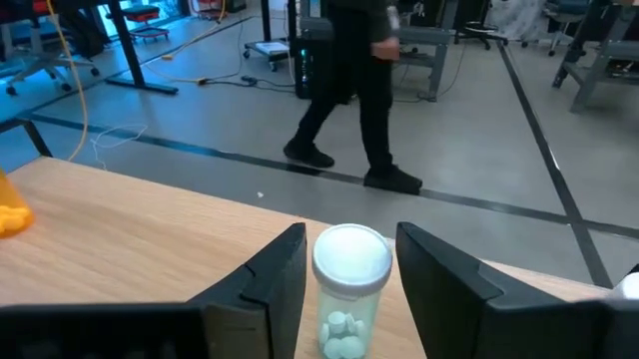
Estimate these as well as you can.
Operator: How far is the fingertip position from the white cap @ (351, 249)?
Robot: The fingertips are 0.3in from the white cap @ (351, 249).
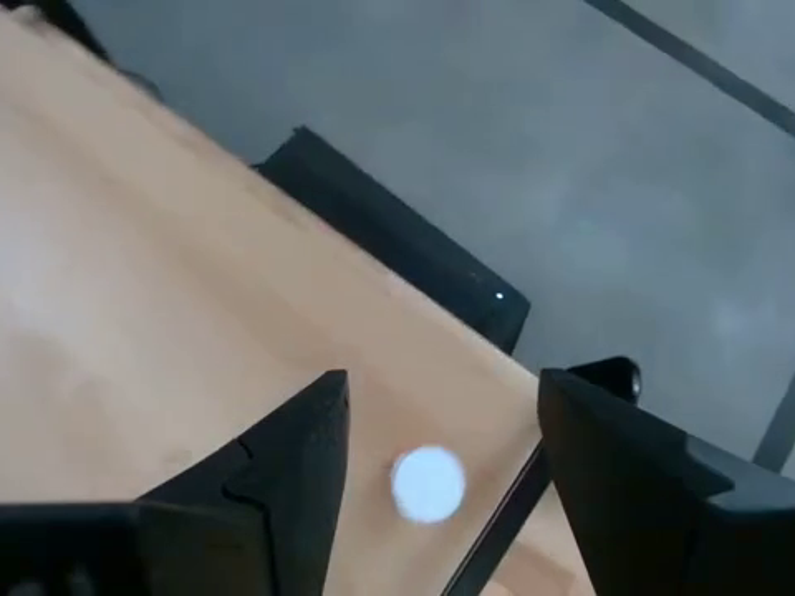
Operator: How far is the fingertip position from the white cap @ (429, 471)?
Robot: The fingertips are 3.9in from the white cap @ (429, 471).
